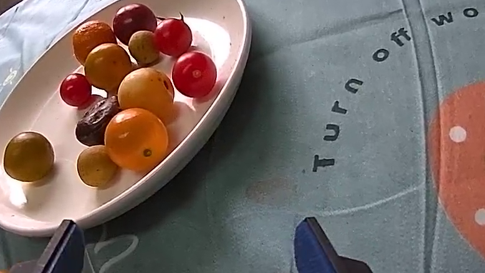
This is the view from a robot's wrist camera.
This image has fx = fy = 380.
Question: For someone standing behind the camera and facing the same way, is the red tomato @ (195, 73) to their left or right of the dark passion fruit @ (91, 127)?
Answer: right

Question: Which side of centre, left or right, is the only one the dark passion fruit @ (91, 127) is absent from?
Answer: right

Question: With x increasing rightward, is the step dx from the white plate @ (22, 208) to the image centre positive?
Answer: yes

